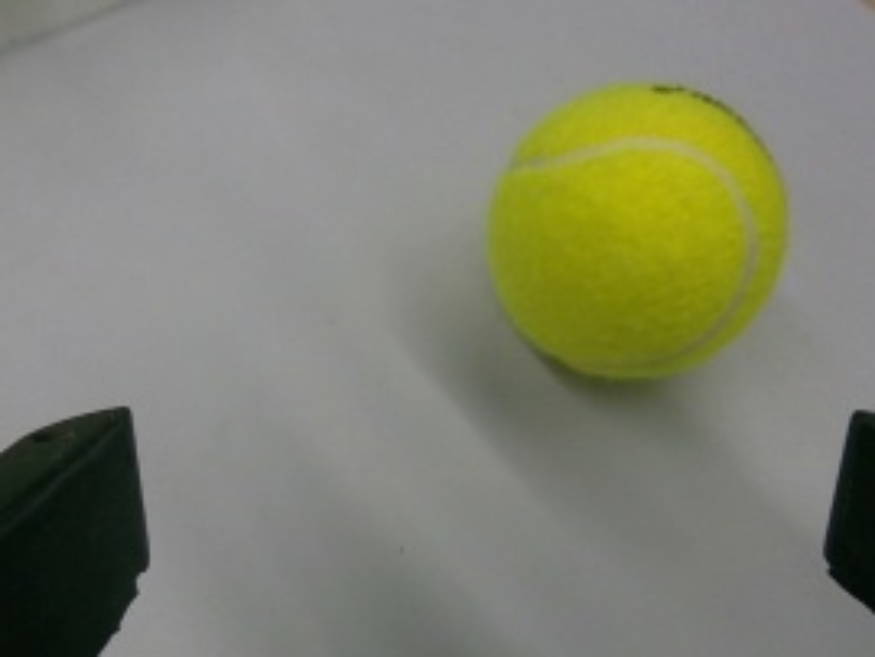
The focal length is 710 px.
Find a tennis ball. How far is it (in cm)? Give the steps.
Location: (639, 219)
Edge pixels: (489, 230), (785, 230)
Apparent span = 785 − 489 = 296 px
Actual span ≈ 6.1 cm
Distance from the camera = focal length × actual span / apparent span = 710 × 6.1 / 296 = 14.6 cm
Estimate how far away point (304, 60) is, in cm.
22.7
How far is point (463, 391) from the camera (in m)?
0.180
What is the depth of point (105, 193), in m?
0.200
